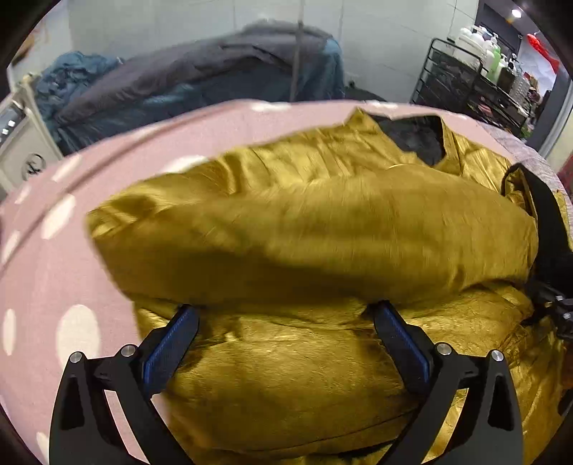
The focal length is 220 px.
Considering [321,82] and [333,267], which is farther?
[321,82]

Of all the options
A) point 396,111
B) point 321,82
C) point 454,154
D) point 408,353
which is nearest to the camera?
point 408,353

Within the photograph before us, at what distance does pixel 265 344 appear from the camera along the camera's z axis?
0.112 m

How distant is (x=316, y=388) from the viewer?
3.63 inches

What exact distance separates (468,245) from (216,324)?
0.147 metres

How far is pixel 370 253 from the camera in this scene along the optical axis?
0.087m

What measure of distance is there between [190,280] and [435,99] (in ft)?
3.748

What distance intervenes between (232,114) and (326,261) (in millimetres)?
290

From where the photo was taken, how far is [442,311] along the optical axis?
0.362 feet

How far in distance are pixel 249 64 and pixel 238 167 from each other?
1.824 feet

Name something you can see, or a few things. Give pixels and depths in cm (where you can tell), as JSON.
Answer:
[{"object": "gold satin jacket", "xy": [304, 229], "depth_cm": 8.6}, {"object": "pink dotted bedcover", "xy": [53, 279]}, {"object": "grey blanket", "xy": [214, 72], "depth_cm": 51.0}]

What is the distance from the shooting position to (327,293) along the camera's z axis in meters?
0.100

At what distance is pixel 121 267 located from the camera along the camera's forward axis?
0.096m

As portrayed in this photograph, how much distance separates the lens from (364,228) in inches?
3.40

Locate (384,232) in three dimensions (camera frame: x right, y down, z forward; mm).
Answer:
(42, -3, 86)

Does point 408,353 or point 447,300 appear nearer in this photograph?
point 408,353

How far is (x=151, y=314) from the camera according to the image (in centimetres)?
11.2

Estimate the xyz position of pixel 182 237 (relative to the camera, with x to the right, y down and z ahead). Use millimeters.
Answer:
(-44, -1, 87)
